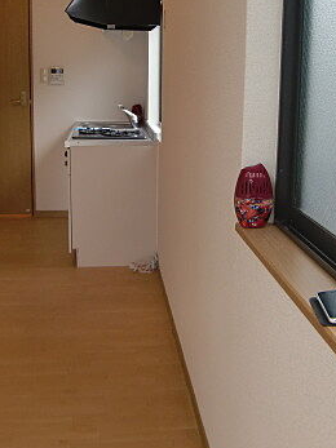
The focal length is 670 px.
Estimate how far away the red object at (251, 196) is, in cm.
174.6
